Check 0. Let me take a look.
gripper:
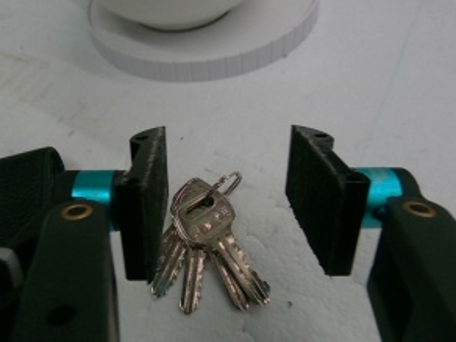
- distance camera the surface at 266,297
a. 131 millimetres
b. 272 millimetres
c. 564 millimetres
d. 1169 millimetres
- a. 131 millimetres
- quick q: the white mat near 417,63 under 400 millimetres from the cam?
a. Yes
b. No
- a. Yes
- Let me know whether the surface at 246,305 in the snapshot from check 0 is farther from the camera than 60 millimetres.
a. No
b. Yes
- b. Yes
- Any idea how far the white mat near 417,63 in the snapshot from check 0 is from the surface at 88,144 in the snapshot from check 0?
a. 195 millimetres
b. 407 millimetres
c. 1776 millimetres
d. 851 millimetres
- a. 195 millimetres
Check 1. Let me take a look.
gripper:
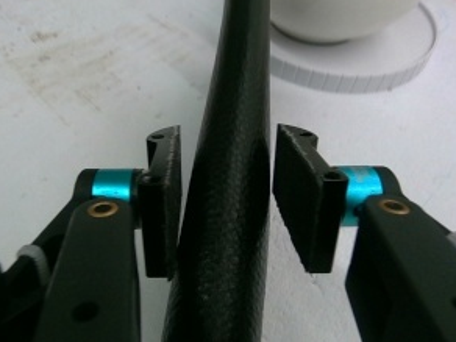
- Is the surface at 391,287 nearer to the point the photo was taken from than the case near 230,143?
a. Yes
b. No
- a. Yes
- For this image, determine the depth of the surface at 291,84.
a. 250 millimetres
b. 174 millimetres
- a. 250 millimetres
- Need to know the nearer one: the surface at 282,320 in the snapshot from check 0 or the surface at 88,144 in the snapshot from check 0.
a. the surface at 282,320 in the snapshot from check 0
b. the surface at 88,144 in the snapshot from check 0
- a. the surface at 282,320 in the snapshot from check 0
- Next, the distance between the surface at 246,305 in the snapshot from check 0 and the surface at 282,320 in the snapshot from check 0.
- 14 millimetres
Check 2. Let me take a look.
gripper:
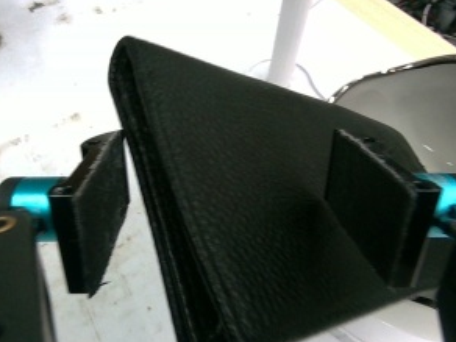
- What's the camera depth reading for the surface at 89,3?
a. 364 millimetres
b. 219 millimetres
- a. 364 millimetres
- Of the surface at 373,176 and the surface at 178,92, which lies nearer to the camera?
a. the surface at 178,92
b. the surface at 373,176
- b. the surface at 373,176
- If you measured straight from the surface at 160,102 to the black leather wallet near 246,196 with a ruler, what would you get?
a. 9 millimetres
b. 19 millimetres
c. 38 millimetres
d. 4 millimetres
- c. 38 millimetres
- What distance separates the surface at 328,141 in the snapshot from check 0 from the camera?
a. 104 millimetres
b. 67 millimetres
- a. 104 millimetres
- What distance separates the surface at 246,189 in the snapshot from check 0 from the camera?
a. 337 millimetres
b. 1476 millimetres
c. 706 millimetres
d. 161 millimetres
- d. 161 millimetres
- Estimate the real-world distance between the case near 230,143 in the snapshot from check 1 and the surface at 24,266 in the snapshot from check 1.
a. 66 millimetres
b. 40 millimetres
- a. 66 millimetres
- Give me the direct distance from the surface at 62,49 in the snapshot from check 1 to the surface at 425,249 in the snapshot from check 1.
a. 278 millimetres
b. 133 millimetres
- a. 278 millimetres
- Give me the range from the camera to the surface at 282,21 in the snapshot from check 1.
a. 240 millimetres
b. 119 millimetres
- a. 240 millimetres
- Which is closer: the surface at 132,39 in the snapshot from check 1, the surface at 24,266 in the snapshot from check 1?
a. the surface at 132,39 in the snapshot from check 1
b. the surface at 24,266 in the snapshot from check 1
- b. the surface at 24,266 in the snapshot from check 1
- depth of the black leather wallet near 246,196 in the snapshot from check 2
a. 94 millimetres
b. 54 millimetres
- a. 94 millimetres
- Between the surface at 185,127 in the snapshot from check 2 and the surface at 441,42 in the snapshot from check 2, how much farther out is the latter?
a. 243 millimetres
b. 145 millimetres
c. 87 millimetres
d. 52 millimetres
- a. 243 millimetres
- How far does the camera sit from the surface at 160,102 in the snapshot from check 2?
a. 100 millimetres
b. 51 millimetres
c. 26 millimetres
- a. 100 millimetres
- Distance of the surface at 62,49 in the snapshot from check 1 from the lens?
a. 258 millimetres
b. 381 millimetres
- a. 258 millimetres
